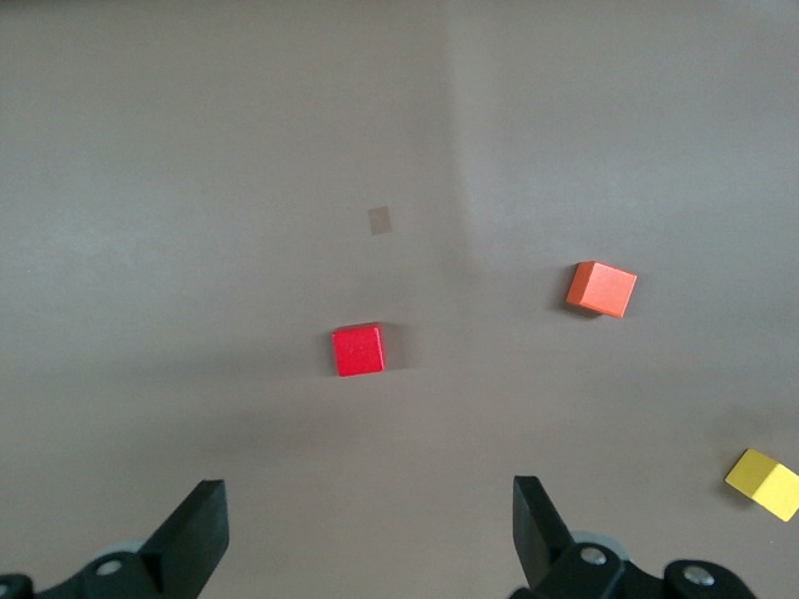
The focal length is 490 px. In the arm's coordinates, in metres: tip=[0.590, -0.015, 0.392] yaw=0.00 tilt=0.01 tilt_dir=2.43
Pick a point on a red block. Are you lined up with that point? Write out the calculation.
Red block: at (358, 342)
Going straight down, the gripper lands at: (399, 331)
Offset right in the picture ~ -0.043 m
Offset up in the picture ~ -0.005 m
Picture right, in the arm's axes = (cos(yaw), sin(yaw)) = (cos(0.00), sin(0.00)) = (1.000, 0.000)
Picture up, in the arm's axes = (-sin(yaw), cos(yaw)) = (0.000, 1.000)
Move = offset right * picture right + offset up * picture up = -0.043 * (1.000, 0.000) + (-0.005) * (0.000, 1.000) = (-0.043, -0.005) m
Goal = tip + move = (0.590, -0.015) + (-0.043, -0.005) = (0.547, -0.020) m
Length of the move = sqrt((-0.043)**2 + (-0.005)**2) = 0.043 m
Lined up (within 0.02 m)? 0.043 >= 0.02, so no
